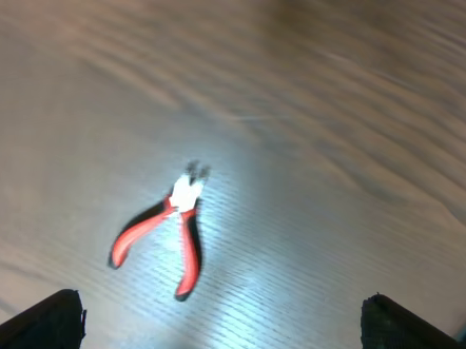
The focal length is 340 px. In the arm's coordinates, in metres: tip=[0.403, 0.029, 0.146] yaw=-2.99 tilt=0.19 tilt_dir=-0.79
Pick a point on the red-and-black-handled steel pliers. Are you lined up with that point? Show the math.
Red-and-black-handled steel pliers: pixel (180, 201)
Going straight down, the gripper lands at: (248, 172)
Error right in the picture ≈ -0.050 m
Error up in the picture ≈ -0.026 m
Picture right, in the arm's axes = (cos(yaw), sin(yaw)) = (cos(-2.99), sin(-2.99)) = (-0.989, -0.151)
Picture up, in the arm's axes = (-sin(yaw), cos(yaw)) = (0.151, -0.989)
Move = error right × picture right + error up × picture up = -0.050 × (-0.989, -0.151) + (-0.026) × (0.151, -0.989) = (0.046, 0.033) m
Target = tip + move = (0.403, 0.029) + (0.046, 0.033) = (0.449, 0.062) m
Distance to move = √(0.046² + 0.033²) = 0.057 m
Lined up (within 0.02 m)? 0.057 ≥ 0.02, so no
